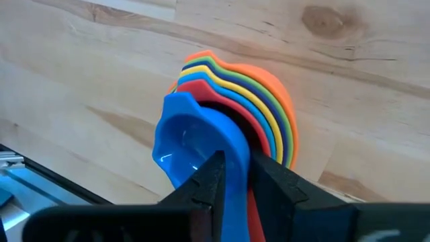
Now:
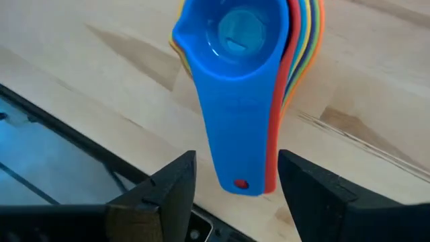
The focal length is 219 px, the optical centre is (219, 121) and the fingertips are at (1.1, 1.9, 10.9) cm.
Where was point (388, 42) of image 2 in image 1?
[373, 110]
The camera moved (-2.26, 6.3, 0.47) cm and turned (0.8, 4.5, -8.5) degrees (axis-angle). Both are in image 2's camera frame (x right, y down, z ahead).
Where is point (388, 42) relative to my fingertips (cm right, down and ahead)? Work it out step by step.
Match in image 1: (373, 110)
Lens distortion: small
With the camera's turn undone = (373, 110) rotated by (-0.8, -4.5, 8.5) degrees = (348, 134)
Shift in y = 134 − 42 = 92 px
Pixels from centre = 134 − 121 = 13 px
Depth = (focal length × move down − pixels from centre × move ahead) ÷ shift = (219 × 6.3 − 13 × 0.47) ÷ 92 = (1379.7 − 6.11) ÷ 92 = 1373.59 ÷ 92 = 14.9 cm
Right of the camera ≈ 11.7 cm
Down from the camera ≈ -5.5 cm
From the fingertips = (right, down, depth) − fingertips = (11.7, -5.5, 14.9) − (1.1, 1.9, 10.9) = (10.6, -7.4, 4.0) cm
Would the fingertips close on that exact spot? no
